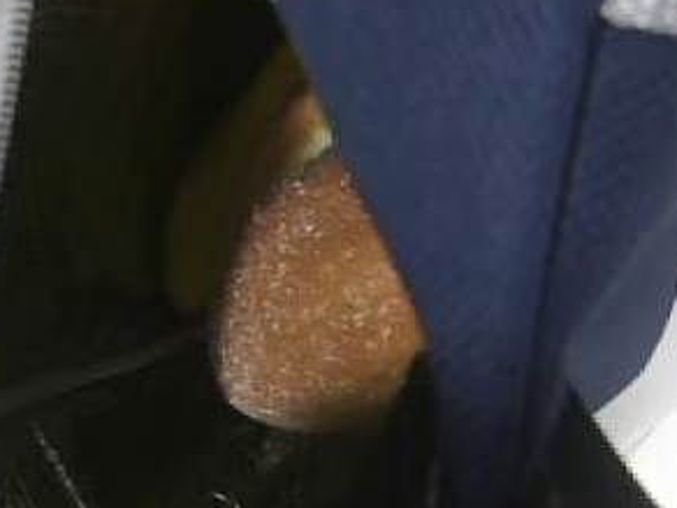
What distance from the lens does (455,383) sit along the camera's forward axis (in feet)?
0.322

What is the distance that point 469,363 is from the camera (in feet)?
0.320

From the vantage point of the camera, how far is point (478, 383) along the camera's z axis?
97mm

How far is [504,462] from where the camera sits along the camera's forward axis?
0.099m

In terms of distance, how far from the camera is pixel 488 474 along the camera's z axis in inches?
3.73

